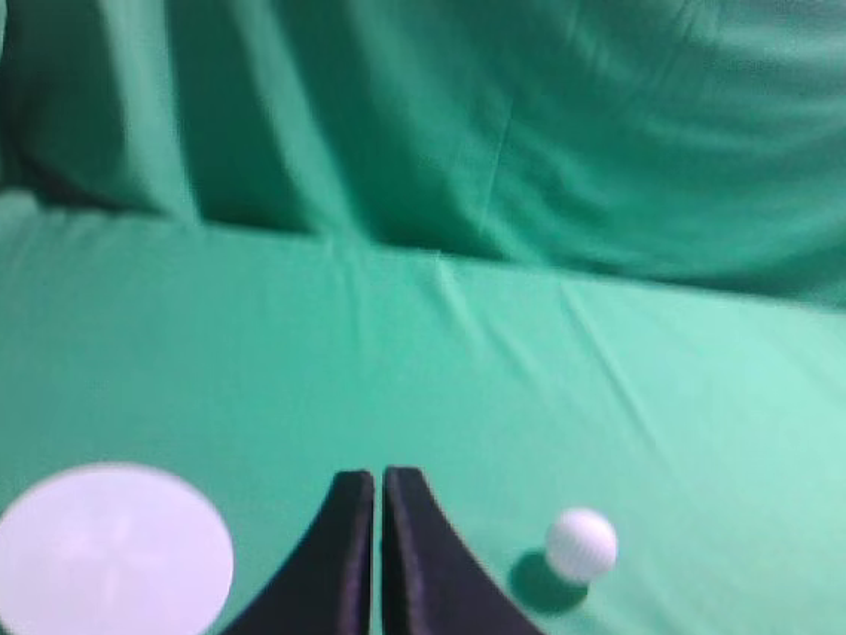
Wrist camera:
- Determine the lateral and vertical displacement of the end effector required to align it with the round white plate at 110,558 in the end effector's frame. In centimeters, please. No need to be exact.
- Move 13 cm to the left and 17 cm down.
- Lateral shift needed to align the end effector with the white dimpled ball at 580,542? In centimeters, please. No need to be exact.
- Something like 11 cm to the right.
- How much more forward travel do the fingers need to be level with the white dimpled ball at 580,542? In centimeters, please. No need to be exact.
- 24 cm ahead.
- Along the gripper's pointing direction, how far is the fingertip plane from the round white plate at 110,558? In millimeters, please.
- I'd say 204 mm.
